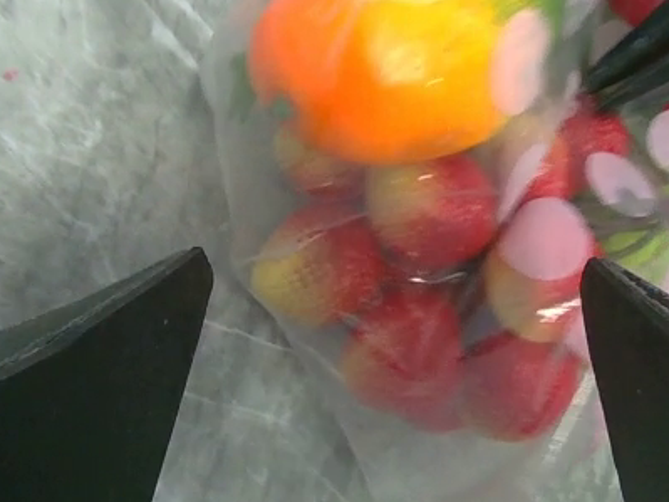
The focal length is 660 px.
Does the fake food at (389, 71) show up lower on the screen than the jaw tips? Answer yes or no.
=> No.
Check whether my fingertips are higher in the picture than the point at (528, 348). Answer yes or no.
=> Yes.
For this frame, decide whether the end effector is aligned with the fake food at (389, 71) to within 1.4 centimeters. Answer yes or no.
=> No
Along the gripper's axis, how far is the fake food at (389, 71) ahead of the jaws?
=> Along the gripper's pointing direction, the fake food at (389, 71) lies ahead of the fingertips by 3.0 centimeters.
